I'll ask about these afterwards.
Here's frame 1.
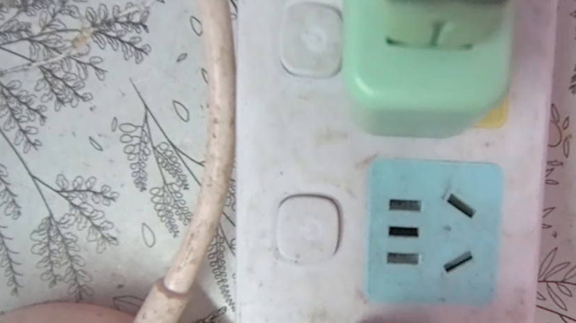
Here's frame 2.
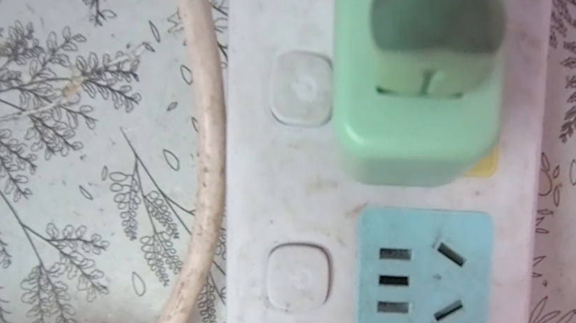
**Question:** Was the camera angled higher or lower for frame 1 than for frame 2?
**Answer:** Lower.

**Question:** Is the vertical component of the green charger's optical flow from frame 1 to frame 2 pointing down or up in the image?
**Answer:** Down.

